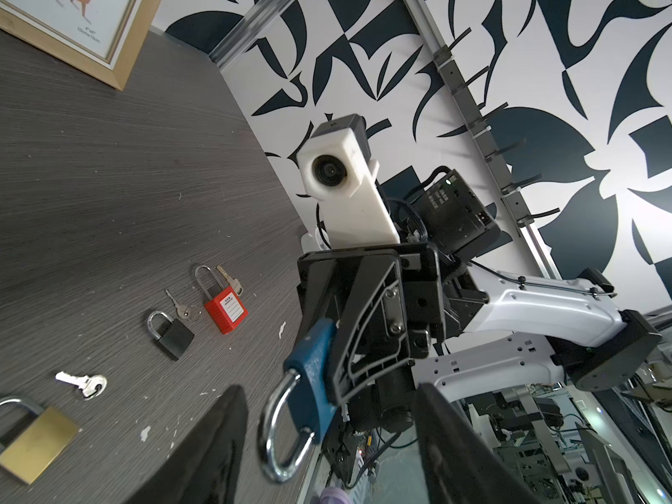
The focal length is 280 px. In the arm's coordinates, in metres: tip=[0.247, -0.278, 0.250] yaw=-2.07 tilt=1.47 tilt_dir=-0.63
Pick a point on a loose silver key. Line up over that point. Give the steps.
Loose silver key: pixel (83, 383)
Going straight down, the gripper lands at: (272, 425)
Gap right in the picture ≈ -0.018 m
Gap up in the picture ≈ 0.075 m
Picture right, in the arm's axes = (cos(yaw), sin(yaw)) = (cos(-2.07), sin(-2.07)) = (-0.479, -0.878)
Picture up, in the arm's axes = (-sin(yaw), cos(yaw)) = (0.878, -0.479)
Move = gap right × picture right + gap up × picture up = -0.018 × (-0.479, -0.878) + 0.075 × (0.878, -0.479) = (0.074, -0.020) m
Goal = tip + move = (0.247, -0.278) + (0.074, -0.020) = (0.321, -0.298) m
Distance to move = √(0.074² + (-0.020)²) = 0.077 m
Lined up before moving (within 0.02 m)? 0.077 ≥ 0.02, so no
